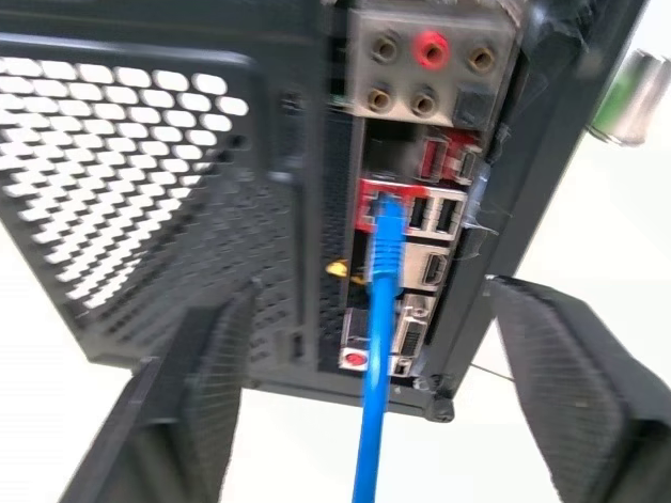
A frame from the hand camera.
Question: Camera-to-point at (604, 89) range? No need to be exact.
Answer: Depth: 103 millimetres.

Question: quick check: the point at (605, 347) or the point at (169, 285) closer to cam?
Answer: The point at (605, 347), I think.

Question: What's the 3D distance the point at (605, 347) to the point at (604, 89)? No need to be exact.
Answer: Looks like 68 millimetres.

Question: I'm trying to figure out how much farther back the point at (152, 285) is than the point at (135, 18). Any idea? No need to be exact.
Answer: Around 65 millimetres, I think.

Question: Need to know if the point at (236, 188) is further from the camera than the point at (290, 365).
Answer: No

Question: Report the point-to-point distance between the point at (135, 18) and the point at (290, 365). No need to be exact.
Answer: Around 148 millimetres.

